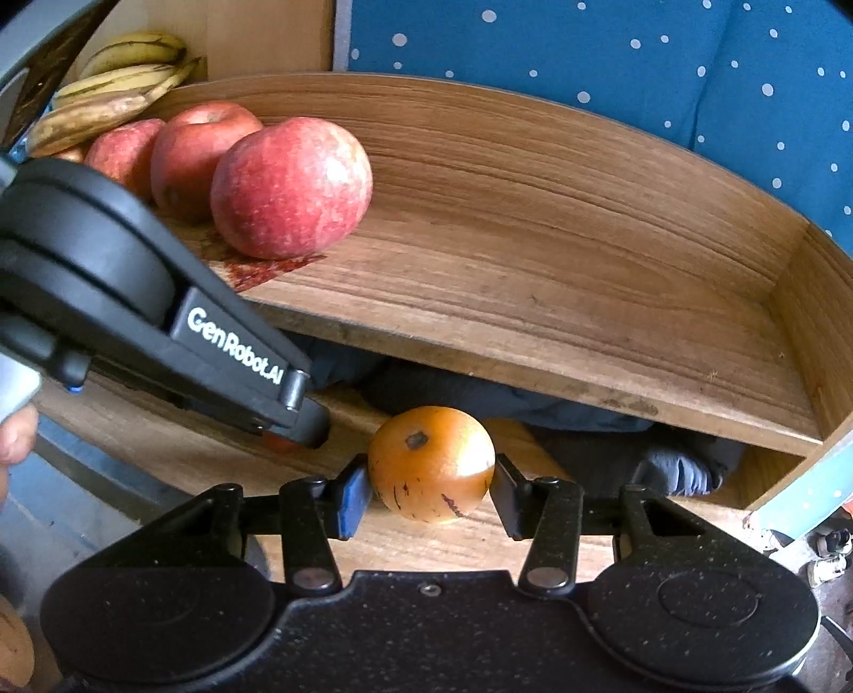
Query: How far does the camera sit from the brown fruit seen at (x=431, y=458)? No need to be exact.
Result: 0.12 metres
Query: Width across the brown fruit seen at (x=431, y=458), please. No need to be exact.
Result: 0.04 metres
